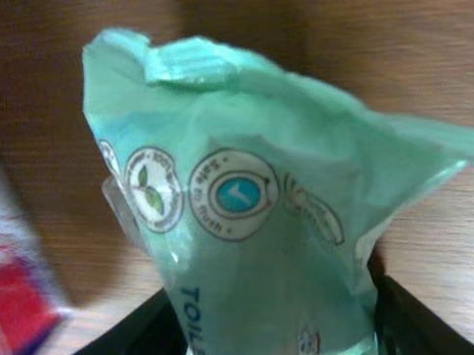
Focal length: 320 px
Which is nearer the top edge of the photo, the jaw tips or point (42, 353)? The jaw tips are nearer the top of the photo than point (42, 353).
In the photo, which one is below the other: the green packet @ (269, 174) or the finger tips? The finger tips appear below the green packet @ (269, 174) in the photo.
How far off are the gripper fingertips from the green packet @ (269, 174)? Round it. I'd put it at 5 cm.
